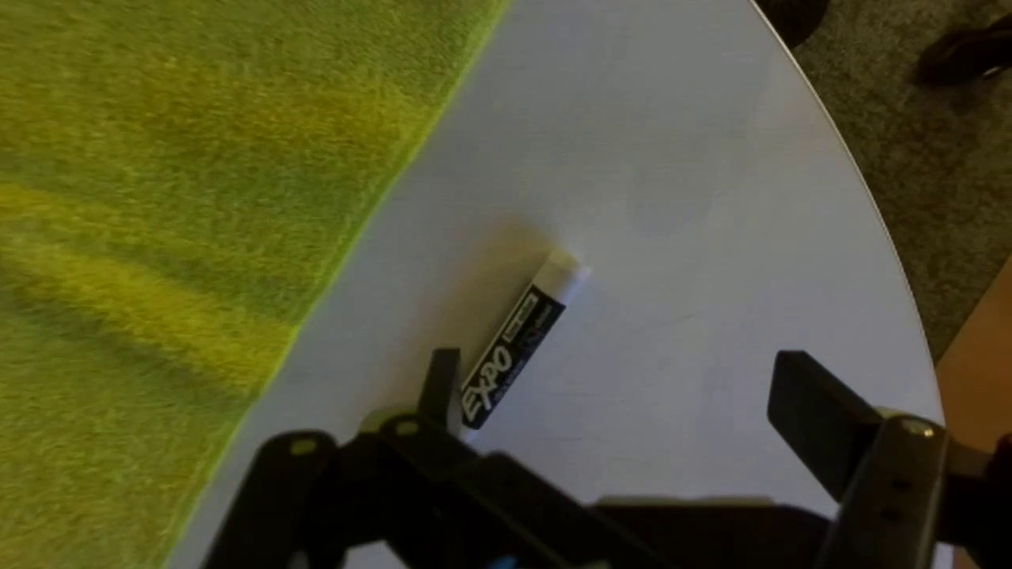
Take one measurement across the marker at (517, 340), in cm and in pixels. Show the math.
Actual size ≈ 1.8 cm
Endpoints: (499, 328), (534, 352)
Apparent size = √((534 − 499)² + (352 − 328)²) = 42 px
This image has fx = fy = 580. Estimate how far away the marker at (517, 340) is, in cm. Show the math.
Depth = focal length × actual size / apparent size = 580 × 1.8 / 42 = 24.9 cm
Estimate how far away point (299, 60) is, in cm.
19.3
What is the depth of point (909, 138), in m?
1.11
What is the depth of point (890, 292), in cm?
27.5
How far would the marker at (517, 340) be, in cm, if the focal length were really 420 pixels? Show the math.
Depth = focal length × actual size / apparent size = 420 × 1.8 / 42 = 18.0 cm
